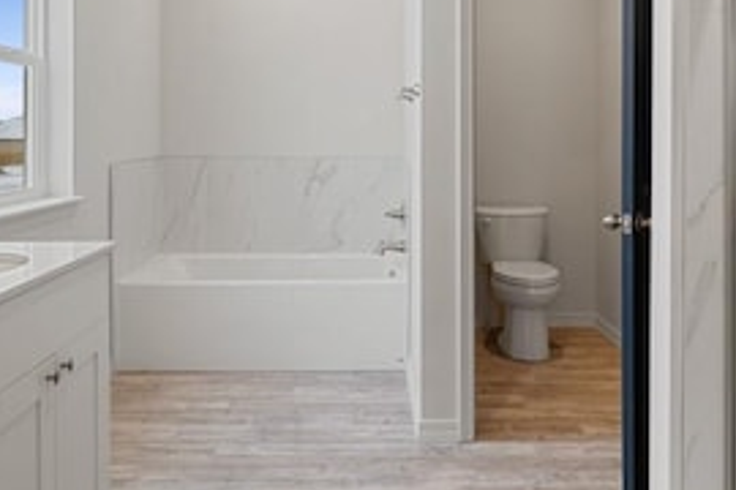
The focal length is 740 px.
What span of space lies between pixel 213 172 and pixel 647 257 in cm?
291

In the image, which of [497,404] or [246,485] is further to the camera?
[497,404]

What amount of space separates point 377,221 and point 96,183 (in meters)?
1.69

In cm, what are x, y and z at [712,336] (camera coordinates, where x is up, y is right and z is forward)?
(-21, 83, 181)

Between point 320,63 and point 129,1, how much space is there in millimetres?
1154

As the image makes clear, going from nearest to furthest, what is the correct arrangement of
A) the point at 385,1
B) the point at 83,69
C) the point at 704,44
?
the point at 704,44 → the point at 83,69 → the point at 385,1

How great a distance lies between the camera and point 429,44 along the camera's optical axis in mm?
2789

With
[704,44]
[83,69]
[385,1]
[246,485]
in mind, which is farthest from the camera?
[385,1]

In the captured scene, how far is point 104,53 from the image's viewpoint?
137 inches

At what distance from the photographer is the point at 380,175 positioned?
449 cm

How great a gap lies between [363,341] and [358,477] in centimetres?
115

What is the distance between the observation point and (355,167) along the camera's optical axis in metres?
4.48

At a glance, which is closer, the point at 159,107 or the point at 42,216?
the point at 42,216

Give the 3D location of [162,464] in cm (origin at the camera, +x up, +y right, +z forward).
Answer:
(-76, -73, 280)

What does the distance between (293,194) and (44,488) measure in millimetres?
2873

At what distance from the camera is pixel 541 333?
156 inches

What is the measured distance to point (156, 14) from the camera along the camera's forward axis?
167 inches

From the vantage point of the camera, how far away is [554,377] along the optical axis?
3737 millimetres

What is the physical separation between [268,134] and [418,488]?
2.49 meters

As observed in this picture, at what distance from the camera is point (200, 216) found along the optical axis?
4496 mm

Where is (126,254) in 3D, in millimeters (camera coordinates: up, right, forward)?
(-26, -1249, 3905)

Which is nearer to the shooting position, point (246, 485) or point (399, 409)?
point (246, 485)

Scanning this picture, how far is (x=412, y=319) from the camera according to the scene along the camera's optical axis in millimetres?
3220
